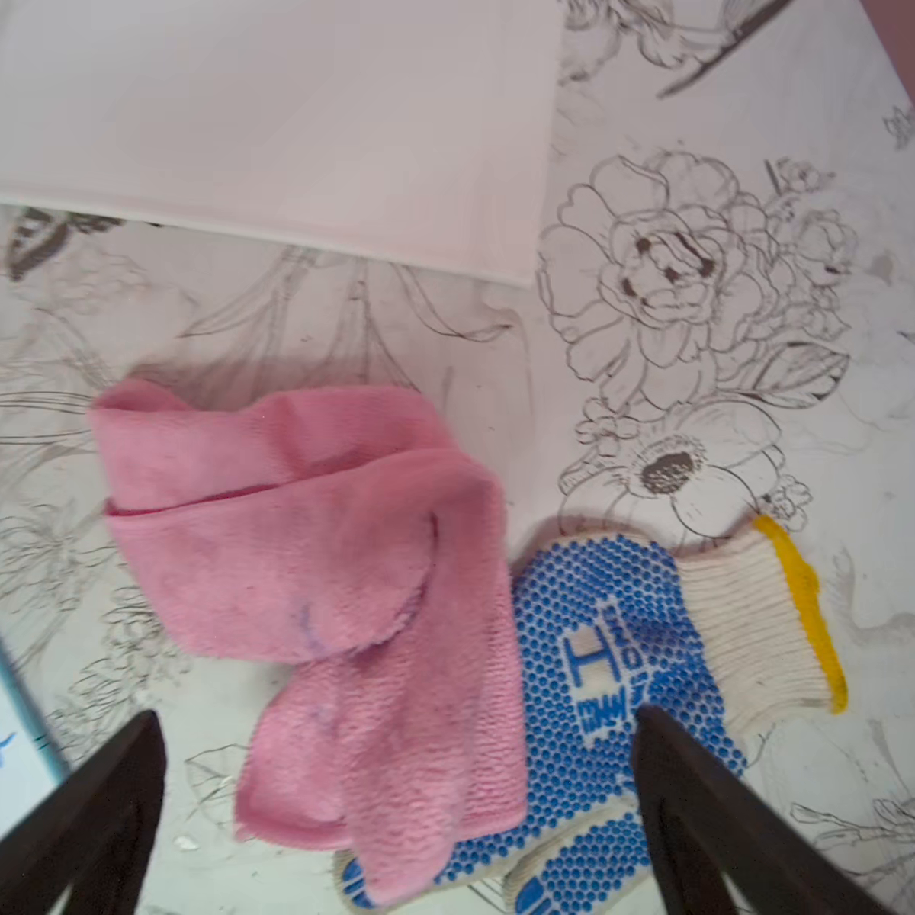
Is the pink cloth near 327,572 more than 0.019 m out of line with the gripper's direction of pointing? Yes
In the wrist camera image, does the pink cloth near 327,572 need to be moved right or left to be at the blue-dotted glove near 611,658? Right
Advancing 0.12 m: do the gripper fingertips pass the blue-dotted glove near 611,658? Yes
